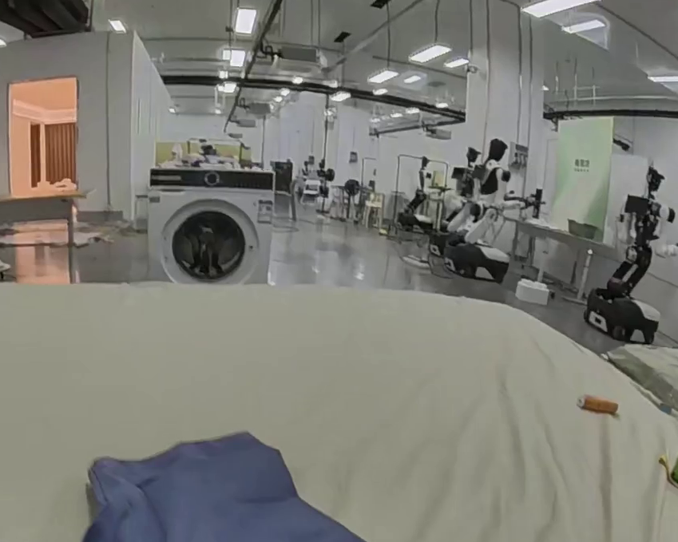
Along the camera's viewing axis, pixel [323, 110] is 7.84 m out.
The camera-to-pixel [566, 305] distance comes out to 4.59 m.
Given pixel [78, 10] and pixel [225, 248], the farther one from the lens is pixel [78, 10].
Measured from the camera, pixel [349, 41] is 8.30 m away.
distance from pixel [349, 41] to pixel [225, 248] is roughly 7.57 m
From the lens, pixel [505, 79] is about 6.73 m away.
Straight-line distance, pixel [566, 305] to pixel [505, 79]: 3.92 m.
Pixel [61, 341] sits 0.57 m from the camera.
